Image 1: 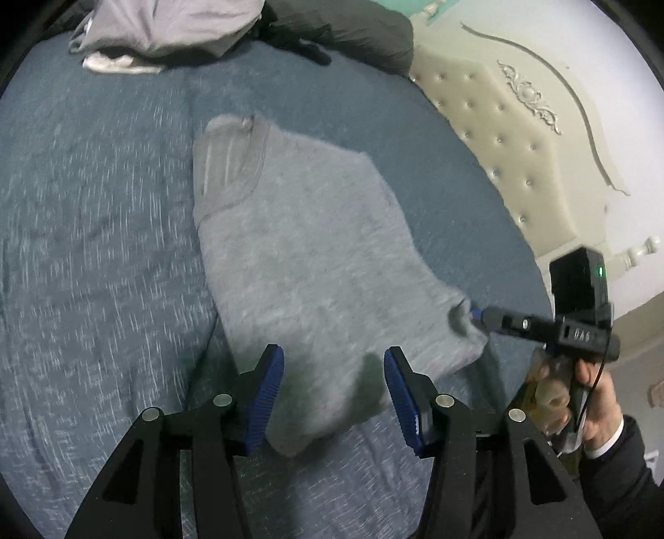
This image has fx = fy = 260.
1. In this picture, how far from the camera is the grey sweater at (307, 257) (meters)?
0.210
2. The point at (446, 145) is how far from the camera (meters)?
0.678
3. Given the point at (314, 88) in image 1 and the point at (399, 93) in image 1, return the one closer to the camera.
point at (314, 88) in image 1
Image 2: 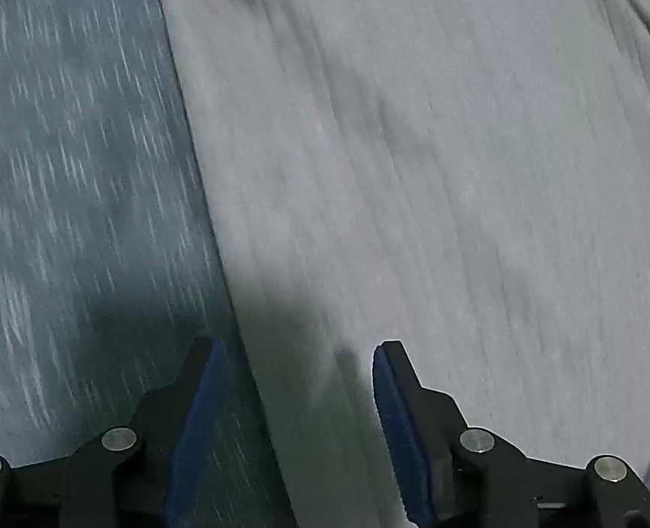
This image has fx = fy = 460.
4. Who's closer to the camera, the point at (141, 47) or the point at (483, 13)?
point at (141, 47)
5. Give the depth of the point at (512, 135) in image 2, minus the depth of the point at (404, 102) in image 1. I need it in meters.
-0.476
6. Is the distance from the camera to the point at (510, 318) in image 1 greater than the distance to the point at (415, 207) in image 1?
No.
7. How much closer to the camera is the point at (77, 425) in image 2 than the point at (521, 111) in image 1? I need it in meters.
0.433
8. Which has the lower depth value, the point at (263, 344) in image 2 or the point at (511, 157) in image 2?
point at (263, 344) in image 2
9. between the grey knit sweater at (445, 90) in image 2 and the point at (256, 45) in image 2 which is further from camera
grey knit sweater at (445, 90) in image 2
